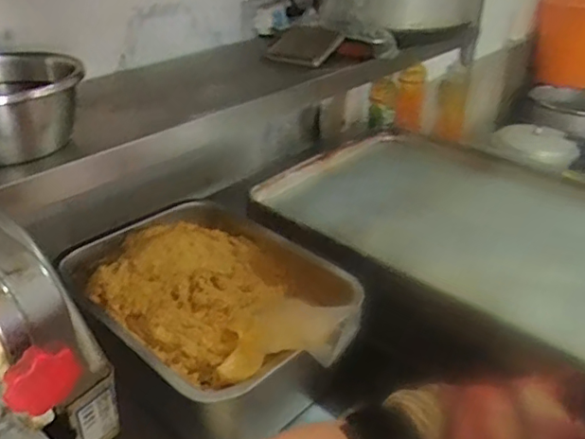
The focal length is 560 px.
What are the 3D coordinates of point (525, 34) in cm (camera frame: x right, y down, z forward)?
(98.5, -78.2, 236.7)

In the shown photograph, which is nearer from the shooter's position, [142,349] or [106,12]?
[142,349]

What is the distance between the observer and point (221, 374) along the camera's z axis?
0.563 metres

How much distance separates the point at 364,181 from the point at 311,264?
28.9 centimetres

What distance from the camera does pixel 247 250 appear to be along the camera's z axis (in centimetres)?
79.5

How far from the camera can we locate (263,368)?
0.563 meters

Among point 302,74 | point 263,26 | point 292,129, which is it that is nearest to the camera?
point 302,74

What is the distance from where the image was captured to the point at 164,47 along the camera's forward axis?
1.019m

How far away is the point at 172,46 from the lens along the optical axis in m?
1.029

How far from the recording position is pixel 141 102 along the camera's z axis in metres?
0.849

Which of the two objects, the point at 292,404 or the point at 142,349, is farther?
the point at 292,404

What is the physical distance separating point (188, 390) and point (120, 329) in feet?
0.383

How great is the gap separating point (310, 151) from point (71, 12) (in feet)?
2.074

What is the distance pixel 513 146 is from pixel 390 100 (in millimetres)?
886

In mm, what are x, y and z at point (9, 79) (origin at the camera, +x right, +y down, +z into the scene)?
(-345, -170, 684)

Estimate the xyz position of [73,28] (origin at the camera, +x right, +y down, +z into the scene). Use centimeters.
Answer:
(-35.1, -30.5, 89.6)

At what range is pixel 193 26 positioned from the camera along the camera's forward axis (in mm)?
1058

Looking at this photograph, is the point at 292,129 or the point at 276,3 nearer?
the point at 276,3

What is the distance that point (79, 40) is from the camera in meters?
0.912

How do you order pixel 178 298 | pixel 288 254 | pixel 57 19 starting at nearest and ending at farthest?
pixel 178 298, pixel 288 254, pixel 57 19

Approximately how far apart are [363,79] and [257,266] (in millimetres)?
479

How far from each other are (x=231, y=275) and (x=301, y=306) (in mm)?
171

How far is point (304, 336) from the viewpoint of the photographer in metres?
0.575
